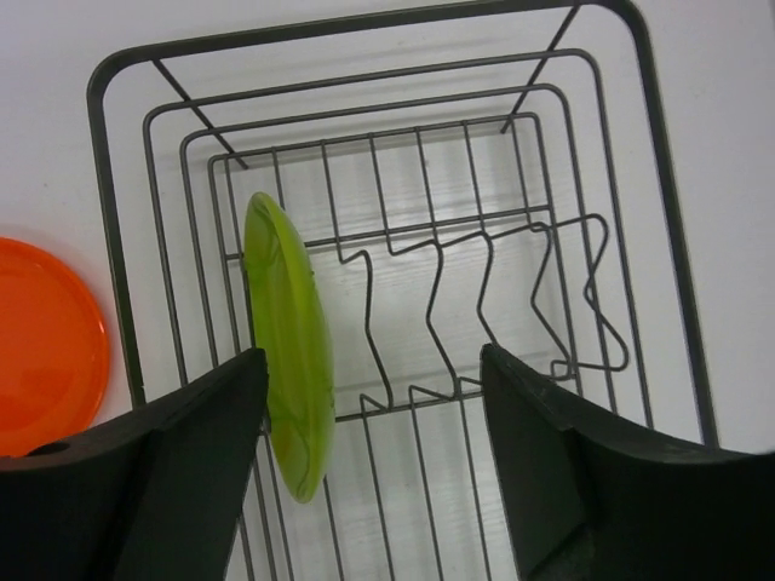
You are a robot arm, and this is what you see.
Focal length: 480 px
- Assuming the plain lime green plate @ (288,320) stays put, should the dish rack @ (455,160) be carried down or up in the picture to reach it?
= down
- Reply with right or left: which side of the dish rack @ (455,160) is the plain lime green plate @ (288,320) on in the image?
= left
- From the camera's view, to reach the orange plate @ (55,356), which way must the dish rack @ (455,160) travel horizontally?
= left
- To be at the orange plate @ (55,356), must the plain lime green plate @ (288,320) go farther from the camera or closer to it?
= farther
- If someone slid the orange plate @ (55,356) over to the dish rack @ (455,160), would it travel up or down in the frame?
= up
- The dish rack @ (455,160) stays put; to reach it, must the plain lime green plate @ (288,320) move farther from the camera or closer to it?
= farther
